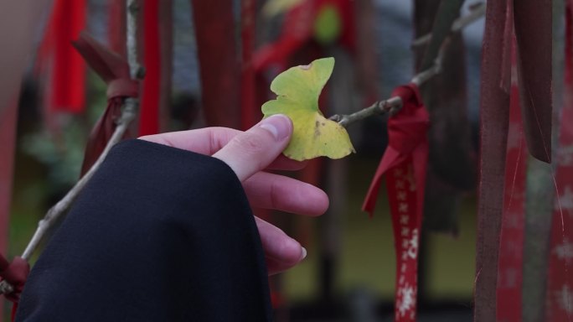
Find the distance between the ginkgo leaf at (307, 112) and the camera.
a. 0.665 m
b. 0.385 m
a

